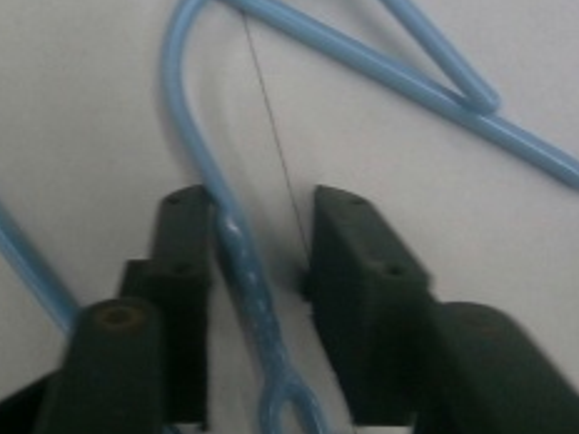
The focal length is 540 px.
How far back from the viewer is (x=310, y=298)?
11.1 cm

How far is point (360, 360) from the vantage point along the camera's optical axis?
0.245 feet

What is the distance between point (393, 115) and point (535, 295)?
0.047m

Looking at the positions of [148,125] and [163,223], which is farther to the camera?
[148,125]

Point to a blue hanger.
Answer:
[233,245]

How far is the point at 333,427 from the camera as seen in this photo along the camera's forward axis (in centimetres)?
11.5

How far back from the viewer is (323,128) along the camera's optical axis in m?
0.113

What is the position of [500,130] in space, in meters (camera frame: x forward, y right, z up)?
(0.116, 0.042, 0.017)

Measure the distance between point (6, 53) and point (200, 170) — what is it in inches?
1.86

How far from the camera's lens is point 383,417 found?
0.251 feet

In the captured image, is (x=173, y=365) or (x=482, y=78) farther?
(x=482, y=78)

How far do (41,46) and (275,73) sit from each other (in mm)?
49

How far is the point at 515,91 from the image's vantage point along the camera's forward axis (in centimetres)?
11.8

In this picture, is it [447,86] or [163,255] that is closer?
[163,255]

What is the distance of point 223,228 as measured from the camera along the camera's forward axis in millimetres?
108

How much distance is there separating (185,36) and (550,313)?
94 millimetres

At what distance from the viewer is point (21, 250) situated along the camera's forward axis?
104 millimetres

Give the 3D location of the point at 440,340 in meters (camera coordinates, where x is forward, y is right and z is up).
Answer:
(0.066, 0.017, -0.014)
